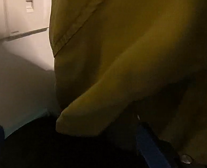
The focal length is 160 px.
The spot at column 40, row 34 sits 0.260 meters from the camera.
In the real scene, the spot at column 46, row 92 and the spot at column 31, row 55 are separated by 0.085 meters, point to point.
Between the spot at column 31, row 55 and the spot at column 3, row 93, the greater distance from the camera belongs to the spot at column 31, row 55.
From where the picture was taken, the spot at column 27, row 66 is about 0.250 meters away.
Looking through the camera, the spot at column 24, row 50 is about 0.238 meters away.
Between the spot at column 27, row 66 and the spot at column 24, row 50, the distance is 0.028 meters.
